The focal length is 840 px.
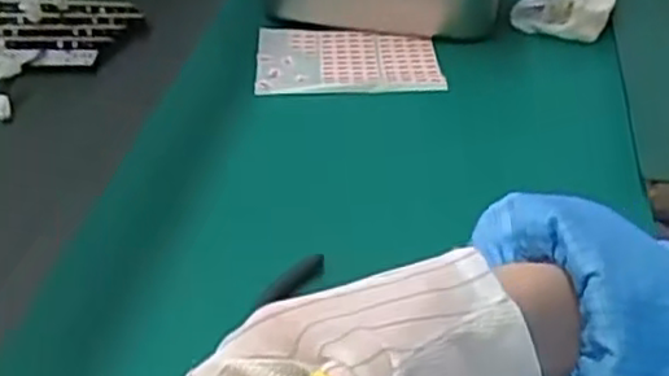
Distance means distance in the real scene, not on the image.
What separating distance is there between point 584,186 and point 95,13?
1.511 feet

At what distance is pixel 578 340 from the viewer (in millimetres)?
311

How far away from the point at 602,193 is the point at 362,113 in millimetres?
225

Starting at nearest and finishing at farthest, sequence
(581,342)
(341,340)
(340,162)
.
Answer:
(341,340) → (581,342) → (340,162)

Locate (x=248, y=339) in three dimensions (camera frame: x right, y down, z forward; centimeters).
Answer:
(-2.7, 4.9, 27.4)

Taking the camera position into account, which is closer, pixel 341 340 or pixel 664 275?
pixel 341 340

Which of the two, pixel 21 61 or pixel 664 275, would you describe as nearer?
pixel 664 275

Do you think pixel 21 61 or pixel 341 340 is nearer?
pixel 341 340

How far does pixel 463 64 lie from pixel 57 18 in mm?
357

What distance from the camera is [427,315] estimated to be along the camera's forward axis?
0.878 ft

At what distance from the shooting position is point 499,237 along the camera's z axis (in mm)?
362

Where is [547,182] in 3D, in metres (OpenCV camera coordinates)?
(0.187, -0.005, 0.718)

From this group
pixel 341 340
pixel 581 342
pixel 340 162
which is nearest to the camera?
pixel 341 340

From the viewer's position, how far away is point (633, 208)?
0.72 m

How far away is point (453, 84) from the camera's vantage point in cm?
69.7

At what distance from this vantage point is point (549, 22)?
0.76 metres

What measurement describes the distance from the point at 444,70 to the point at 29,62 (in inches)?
13.60

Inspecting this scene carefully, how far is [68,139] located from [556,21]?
1.425ft

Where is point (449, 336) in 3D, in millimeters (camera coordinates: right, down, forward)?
(37, 47, 263)

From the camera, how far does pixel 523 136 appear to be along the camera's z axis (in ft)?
2.25

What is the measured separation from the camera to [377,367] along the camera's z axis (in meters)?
0.25

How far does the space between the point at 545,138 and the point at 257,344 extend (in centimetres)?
47.4

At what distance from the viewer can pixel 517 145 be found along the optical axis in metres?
0.69
